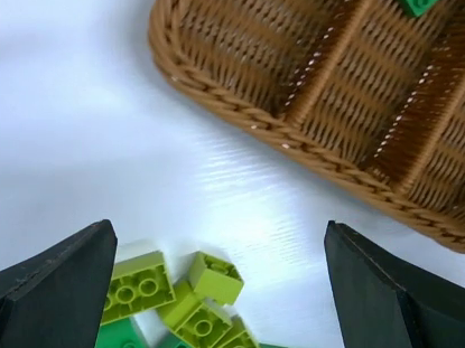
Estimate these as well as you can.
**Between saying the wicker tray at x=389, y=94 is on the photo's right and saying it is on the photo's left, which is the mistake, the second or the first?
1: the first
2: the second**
2

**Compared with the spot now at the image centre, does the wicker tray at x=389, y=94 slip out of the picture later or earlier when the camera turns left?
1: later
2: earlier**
2

